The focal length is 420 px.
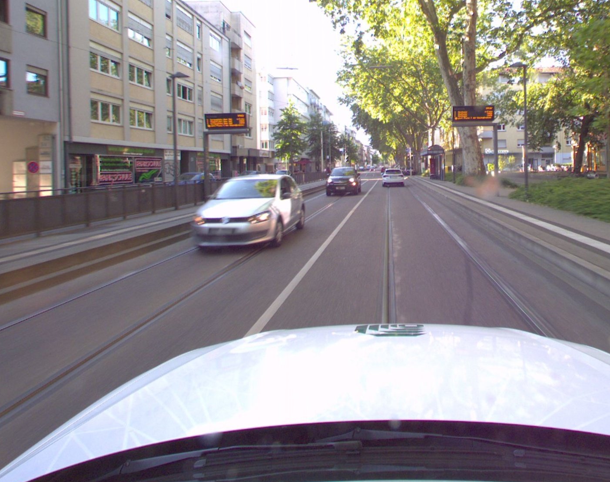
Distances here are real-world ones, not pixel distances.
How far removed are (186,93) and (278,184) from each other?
28.4 meters

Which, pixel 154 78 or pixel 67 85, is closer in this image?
pixel 67 85

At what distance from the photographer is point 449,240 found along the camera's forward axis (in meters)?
8.36

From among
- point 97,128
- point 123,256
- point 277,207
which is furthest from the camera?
point 97,128

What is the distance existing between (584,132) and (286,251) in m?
32.6

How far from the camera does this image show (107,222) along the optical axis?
12.4 meters

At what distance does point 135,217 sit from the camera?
522 inches

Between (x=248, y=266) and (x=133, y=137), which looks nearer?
(x=248, y=266)

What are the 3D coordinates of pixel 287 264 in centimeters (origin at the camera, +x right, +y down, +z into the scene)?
(-21, 34, 705)

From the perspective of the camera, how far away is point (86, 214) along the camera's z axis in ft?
37.2

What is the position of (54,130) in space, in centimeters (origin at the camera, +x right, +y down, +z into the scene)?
(-1207, -557, 2282)

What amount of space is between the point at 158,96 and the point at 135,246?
25271 mm

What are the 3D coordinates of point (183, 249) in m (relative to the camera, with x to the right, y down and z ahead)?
(-2.27, 0.10, 9.07)

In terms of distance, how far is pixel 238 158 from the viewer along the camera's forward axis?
45.8 m

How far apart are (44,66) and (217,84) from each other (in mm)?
20464

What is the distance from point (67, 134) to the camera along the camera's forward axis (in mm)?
23071

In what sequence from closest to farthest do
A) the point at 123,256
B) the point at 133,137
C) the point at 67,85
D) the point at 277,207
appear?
the point at 123,256 < the point at 277,207 < the point at 67,85 < the point at 133,137

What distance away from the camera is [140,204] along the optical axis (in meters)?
13.5

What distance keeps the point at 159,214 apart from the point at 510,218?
999cm

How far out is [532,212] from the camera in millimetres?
9441

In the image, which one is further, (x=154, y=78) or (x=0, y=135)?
(x=154, y=78)

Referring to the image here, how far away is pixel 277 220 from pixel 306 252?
4.24ft

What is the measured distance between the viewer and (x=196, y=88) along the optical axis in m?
36.5
